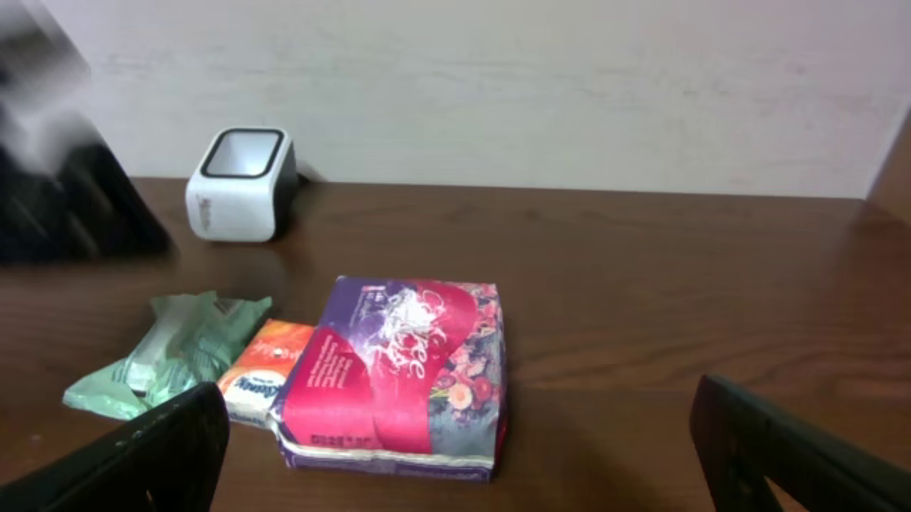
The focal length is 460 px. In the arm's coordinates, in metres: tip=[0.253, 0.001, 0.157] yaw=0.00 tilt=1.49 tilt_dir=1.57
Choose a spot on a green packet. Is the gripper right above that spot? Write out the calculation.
Green packet: pixel (188, 350)
Spot straight below the gripper: below the picture
Gap right in the picture ≈ -0.163 m
Gap up in the picture ≈ 0.153 m
Picture right, in the arm's axes = (cos(yaw), sin(yaw)) = (cos(0.00), sin(0.00)) = (1.000, 0.000)
Picture up, in the arm's axes = (-sin(yaw), cos(yaw)) = (0.000, 1.000)
Move = gap right * picture right + gap up * picture up = -0.163 * (1.000, 0.000) + 0.153 * (0.000, 1.000) = (-0.163, 0.153) m
Goal = tip + move = (0.253, 0.001) + (-0.163, 0.153) = (0.090, 0.154) m
Length of the move = sqrt((-0.163)^2 + 0.153^2) = 0.224 m
Lined up (within 0.02 m)? 0.224 >= 0.02, so no
